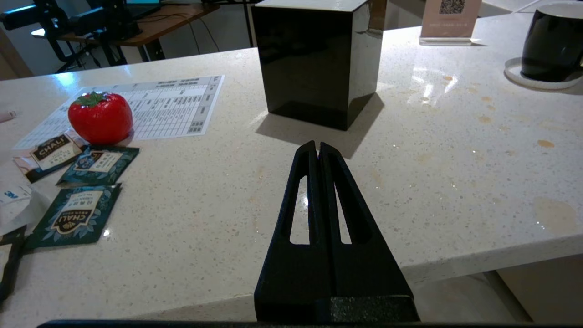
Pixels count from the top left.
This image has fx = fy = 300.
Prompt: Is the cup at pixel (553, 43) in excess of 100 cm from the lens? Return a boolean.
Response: False

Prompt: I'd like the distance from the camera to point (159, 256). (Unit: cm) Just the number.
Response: 28.1

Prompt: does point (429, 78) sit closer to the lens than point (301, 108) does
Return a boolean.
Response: False

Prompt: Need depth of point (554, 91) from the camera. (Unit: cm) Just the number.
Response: 45.0

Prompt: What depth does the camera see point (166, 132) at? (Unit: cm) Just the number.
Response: 44.6

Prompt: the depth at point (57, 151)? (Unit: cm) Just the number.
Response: 41.9

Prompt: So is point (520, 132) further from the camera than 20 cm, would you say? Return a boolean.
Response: True

